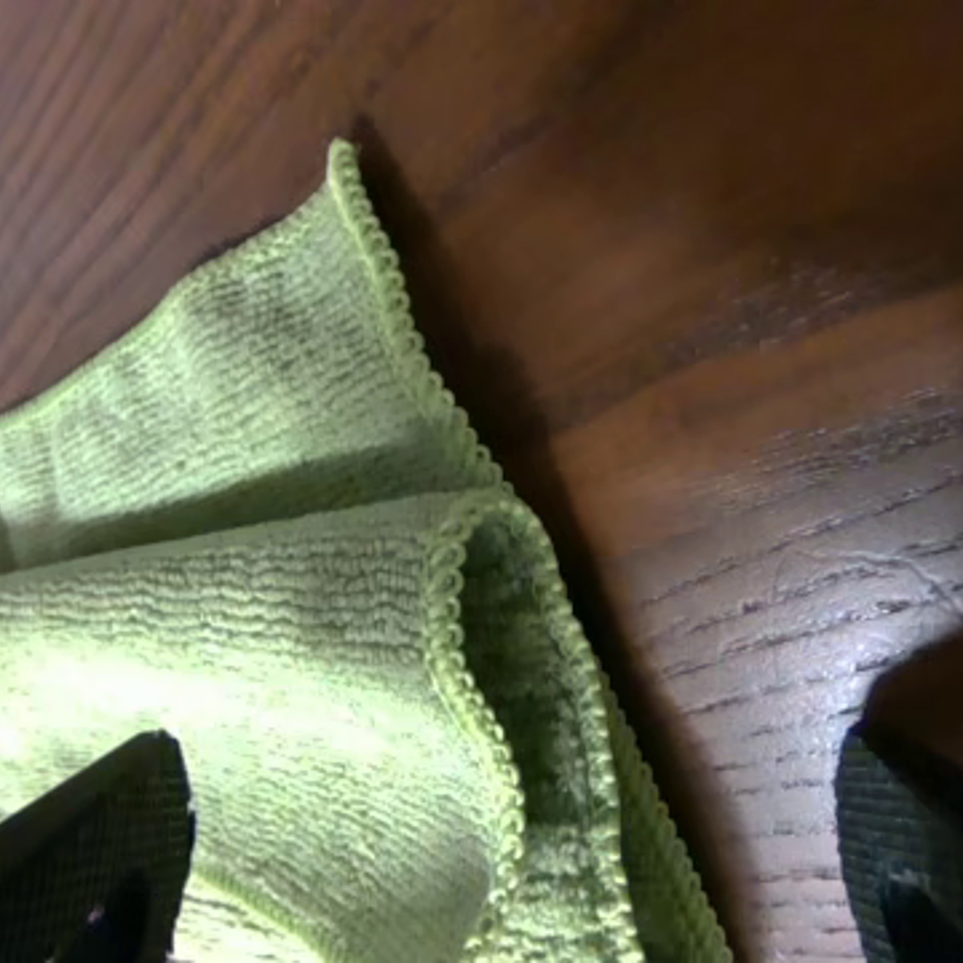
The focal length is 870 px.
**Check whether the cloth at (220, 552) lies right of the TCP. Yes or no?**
no

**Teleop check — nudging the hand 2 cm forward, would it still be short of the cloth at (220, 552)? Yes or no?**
yes

